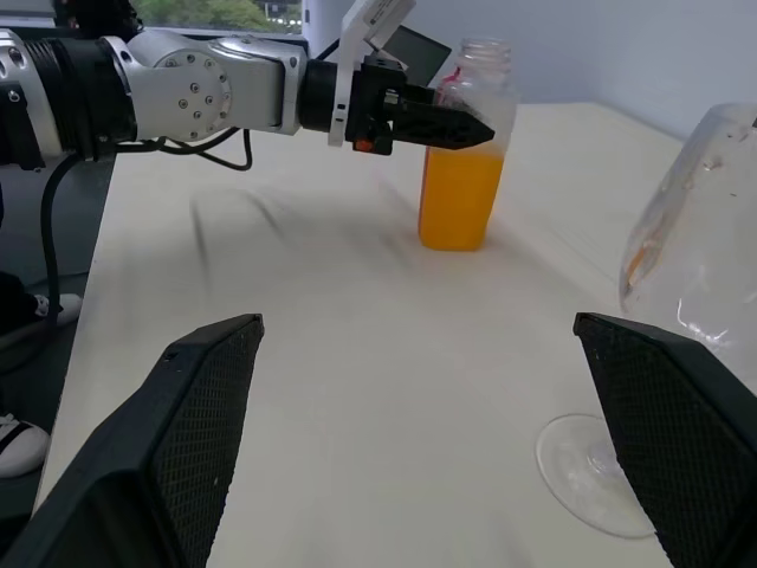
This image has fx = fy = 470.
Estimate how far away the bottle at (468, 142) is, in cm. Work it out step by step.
Physical size ≈ 16.0 cm
Edges: (451, 249), (486, 39)
Size in pixels = √((486 - 451)² + (249 - 39)²) = 213 px
Distance = focal length · physical size / size in pixels = 470 · 16.0 / 213 = 35.3 cm
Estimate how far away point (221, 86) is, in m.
0.301
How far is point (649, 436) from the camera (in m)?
0.077
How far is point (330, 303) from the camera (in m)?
0.330
